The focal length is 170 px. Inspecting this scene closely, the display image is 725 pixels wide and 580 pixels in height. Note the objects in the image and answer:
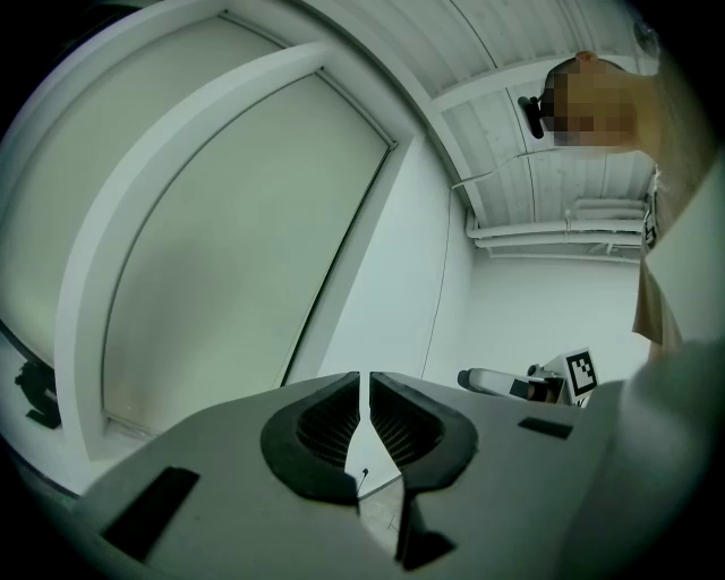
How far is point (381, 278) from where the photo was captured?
812mm

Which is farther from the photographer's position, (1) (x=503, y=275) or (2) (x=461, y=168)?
(1) (x=503, y=275)

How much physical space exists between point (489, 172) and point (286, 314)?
6.379 feet

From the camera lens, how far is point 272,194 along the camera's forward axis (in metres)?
0.65

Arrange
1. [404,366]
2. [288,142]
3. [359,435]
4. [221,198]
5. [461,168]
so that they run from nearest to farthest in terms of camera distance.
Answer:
[221,198]
[288,142]
[359,435]
[404,366]
[461,168]

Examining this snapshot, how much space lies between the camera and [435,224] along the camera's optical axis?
1.18 m

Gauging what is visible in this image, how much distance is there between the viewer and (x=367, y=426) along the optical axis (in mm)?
815

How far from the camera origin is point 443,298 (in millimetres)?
1315

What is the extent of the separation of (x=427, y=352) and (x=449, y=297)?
524 mm

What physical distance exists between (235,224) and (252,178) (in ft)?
0.73

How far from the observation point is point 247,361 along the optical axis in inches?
24.21

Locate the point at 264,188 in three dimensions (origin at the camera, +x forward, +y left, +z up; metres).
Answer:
(0.619, 0.436, 0.448)

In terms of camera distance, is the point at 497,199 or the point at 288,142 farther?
the point at 497,199

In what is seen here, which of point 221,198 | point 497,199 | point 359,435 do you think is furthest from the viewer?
point 497,199

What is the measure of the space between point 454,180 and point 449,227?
63.8 centimetres

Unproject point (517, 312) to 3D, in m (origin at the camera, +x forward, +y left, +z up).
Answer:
(1.428, -1.574, -0.215)

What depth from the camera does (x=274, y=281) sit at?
68.9 centimetres

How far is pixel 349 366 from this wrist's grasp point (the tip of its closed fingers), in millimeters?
664

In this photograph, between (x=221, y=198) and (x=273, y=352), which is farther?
(x=273, y=352)

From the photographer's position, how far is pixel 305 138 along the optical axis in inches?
27.82

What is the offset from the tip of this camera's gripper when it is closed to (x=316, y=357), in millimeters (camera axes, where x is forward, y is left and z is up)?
(536, 200, -210)

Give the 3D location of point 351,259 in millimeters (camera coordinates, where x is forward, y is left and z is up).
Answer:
(772, 60, 144)

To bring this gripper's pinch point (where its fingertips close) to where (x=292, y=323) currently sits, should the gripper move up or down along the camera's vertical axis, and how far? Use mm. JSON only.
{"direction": "down", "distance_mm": 95}

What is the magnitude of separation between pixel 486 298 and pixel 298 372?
77.50 inches

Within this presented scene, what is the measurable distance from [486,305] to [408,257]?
4.478ft

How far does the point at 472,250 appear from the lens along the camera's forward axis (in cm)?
190.3

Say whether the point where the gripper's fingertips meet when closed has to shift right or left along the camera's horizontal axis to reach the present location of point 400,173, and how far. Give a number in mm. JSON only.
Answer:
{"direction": "right", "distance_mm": 199}
